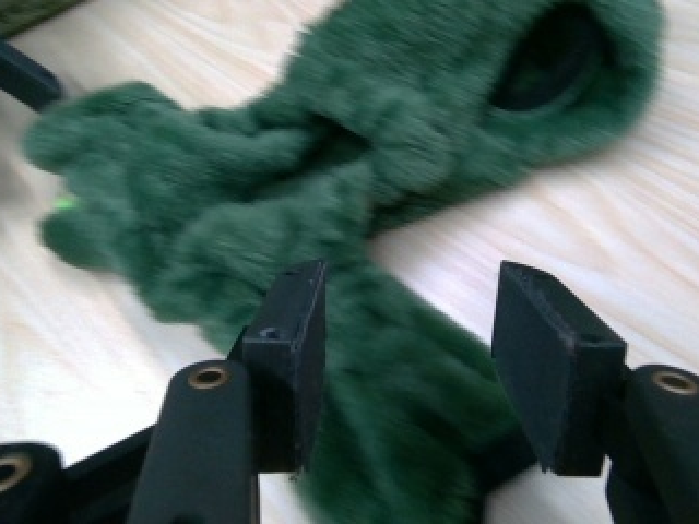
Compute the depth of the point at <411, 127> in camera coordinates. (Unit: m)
around 0.155m
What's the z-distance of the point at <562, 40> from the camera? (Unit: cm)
around 16.3cm
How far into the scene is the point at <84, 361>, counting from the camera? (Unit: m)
around 0.171m
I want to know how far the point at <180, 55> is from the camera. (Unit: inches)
around 10.2in
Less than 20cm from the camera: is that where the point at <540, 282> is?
yes
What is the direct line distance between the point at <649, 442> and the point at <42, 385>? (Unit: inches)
around 7.2in
